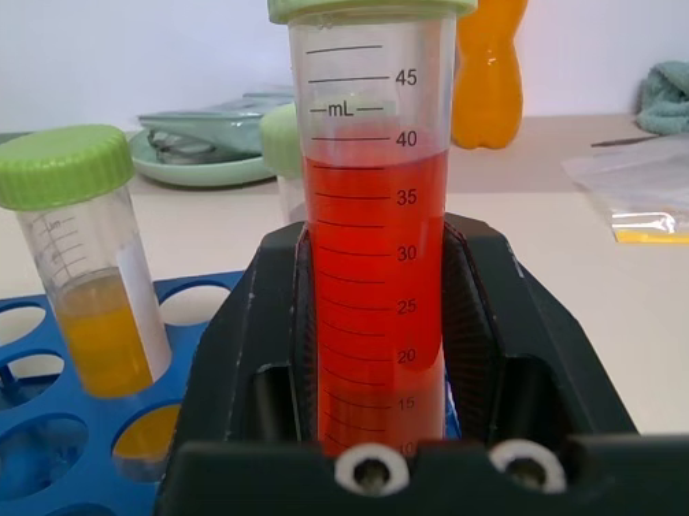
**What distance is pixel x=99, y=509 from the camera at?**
Roughly 12.0 cm

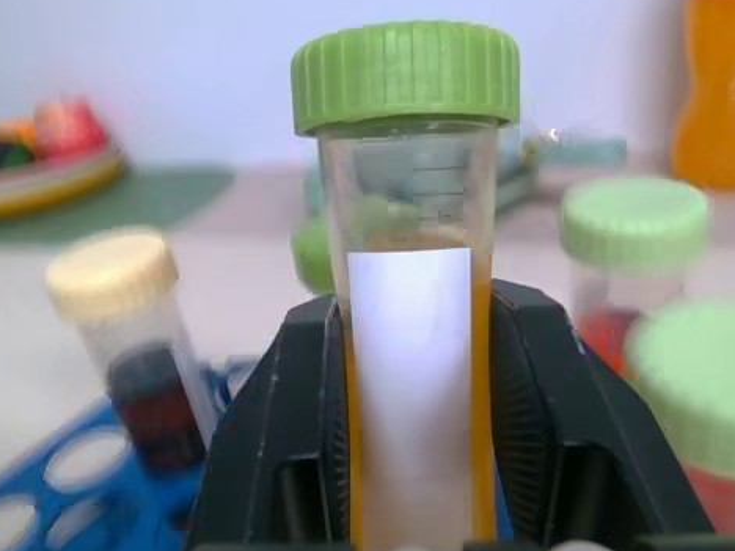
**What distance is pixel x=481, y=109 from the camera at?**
Roughly 8.5 cm

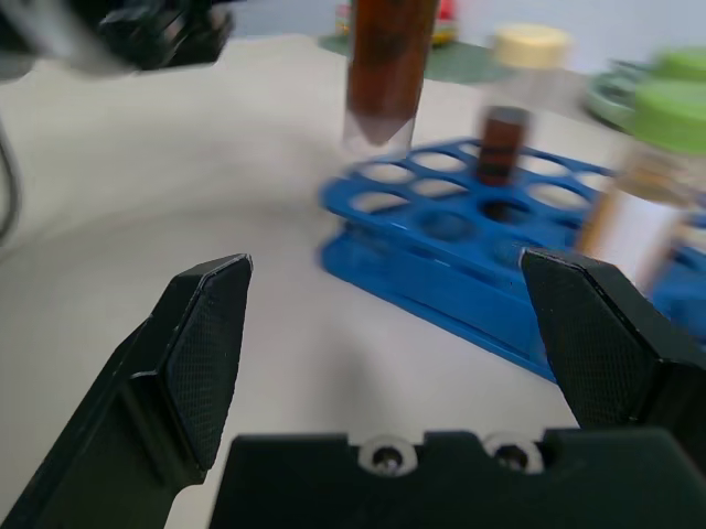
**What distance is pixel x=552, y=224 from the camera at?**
Roughly 21.3 cm

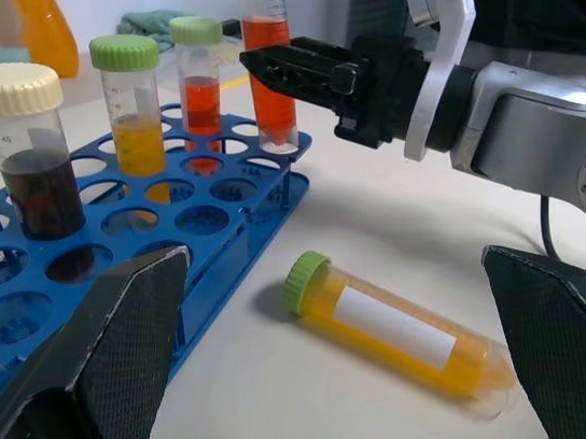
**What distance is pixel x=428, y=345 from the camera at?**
Roughly 19.5 cm

